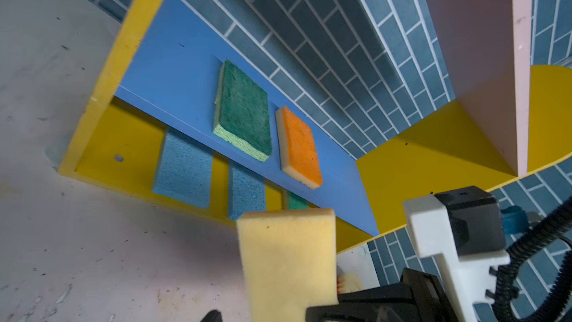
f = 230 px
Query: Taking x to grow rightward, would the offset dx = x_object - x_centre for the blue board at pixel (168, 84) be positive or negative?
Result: negative
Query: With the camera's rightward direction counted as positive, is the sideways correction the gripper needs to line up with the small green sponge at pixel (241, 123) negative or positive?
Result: negative
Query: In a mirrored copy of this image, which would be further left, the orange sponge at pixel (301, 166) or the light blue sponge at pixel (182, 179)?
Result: the orange sponge
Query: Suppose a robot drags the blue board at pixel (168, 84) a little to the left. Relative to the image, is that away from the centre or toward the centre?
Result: away from the centre
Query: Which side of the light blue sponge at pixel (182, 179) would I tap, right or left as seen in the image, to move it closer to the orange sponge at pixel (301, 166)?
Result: left
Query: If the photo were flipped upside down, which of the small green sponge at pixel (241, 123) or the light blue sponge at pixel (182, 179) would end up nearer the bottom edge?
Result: the small green sponge
